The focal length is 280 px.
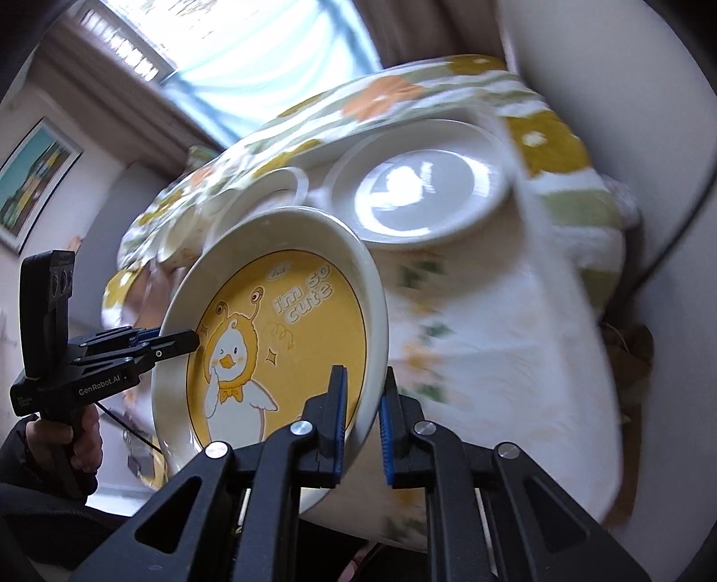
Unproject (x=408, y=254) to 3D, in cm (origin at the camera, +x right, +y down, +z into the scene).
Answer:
(4.3, -4.4, 23.6)

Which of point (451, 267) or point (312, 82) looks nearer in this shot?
point (451, 267)

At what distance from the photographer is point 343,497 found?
17.2 cm

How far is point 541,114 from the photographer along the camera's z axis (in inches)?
16.50

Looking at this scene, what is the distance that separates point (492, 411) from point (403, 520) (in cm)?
9.9

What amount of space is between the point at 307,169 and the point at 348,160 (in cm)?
6.8

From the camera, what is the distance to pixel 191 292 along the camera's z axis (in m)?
0.201

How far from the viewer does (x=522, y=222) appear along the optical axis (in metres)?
0.197

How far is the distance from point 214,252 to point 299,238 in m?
0.080

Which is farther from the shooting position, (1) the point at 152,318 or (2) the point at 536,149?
(2) the point at 536,149

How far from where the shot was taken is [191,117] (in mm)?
1121

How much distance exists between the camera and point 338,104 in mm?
800

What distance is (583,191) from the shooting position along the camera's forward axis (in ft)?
1.065

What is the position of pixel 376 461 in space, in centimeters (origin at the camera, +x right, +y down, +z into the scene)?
(1.2, 11.3, 17.7)

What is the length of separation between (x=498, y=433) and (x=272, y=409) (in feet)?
0.469

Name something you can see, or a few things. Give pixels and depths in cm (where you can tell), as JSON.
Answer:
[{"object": "plain white plate", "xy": [420, 188], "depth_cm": 26.2}, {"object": "window", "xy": [251, 49]}]

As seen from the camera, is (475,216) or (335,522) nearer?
(335,522)

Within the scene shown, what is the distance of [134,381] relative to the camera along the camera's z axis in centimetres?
14.5
